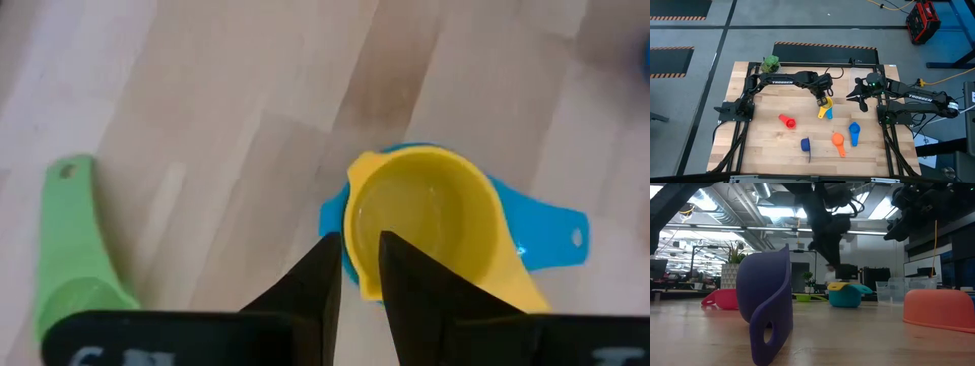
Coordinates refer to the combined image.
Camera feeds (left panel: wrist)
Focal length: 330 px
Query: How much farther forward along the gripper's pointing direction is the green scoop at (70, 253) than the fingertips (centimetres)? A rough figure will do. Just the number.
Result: 7
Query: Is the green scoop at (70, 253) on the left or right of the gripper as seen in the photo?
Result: left
